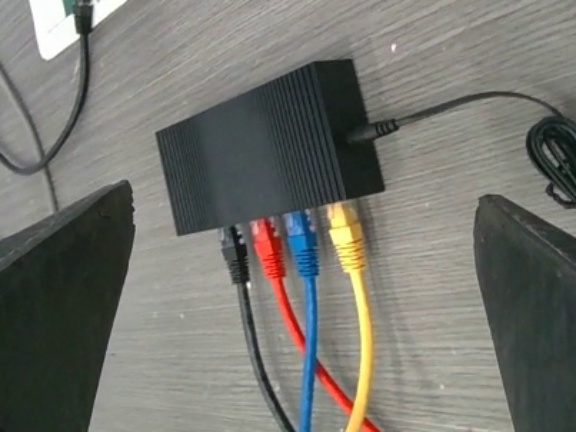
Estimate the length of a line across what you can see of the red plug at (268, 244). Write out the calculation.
Actual size ≈ 3.2 cm
Opposite edges: (264, 220), (274, 279)
Size in pixels = √((274 - 264)² + (279 - 220)²) = 60 px
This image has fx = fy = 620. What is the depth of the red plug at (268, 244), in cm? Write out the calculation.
Distance from the camera = focal length · actual size / size in pixels = 620 · 3.2 / 60 = 33.1 cm
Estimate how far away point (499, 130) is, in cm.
25.3
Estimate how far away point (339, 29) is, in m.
0.31
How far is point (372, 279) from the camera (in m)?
0.31
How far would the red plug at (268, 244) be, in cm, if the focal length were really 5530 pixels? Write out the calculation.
Distance from the camera = focal length · actual size / size in pixels = 5530 · 3.2 / 60 = 294.9 cm
